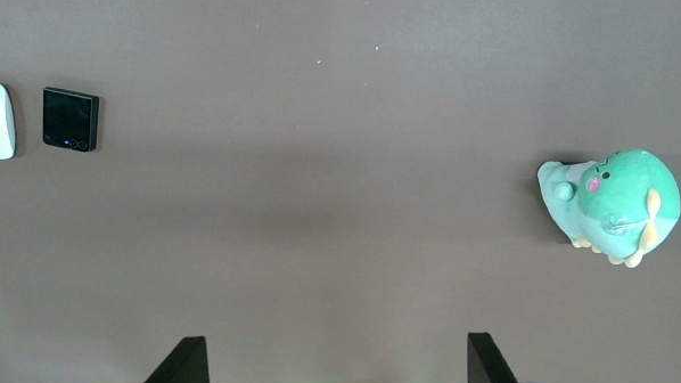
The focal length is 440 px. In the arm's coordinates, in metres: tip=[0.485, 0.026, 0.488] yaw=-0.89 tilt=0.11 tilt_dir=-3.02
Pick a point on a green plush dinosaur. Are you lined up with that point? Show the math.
Green plush dinosaur: pixel (615, 203)
Where the gripper would land: (376, 151)
Offset right in the picture: about 0.267 m
Offset up in the picture: about -0.033 m
Picture right, in the arm's axes = (cos(yaw), sin(yaw)) = (cos(-0.89), sin(-0.89)) = (0.629, -0.777)
Picture up, in the arm's axes = (-sin(yaw), cos(yaw)) = (0.777, 0.629)
Move = offset right * picture right + offset up * picture up = 0.267 * (0.629, -0.777) + (-0.033) * (0.777, 0.629) = (0.142, -0.228) m
New position = tip + move = (0.485, 0.026) + (0.142, -0.228) = (0.627, -0.202) m
Distance to move = sqrt(0.142^2 + (-0.228)^2) = 0.269 m
Lined up (within 0.02 m)? 0.269 >= 0.02, so no
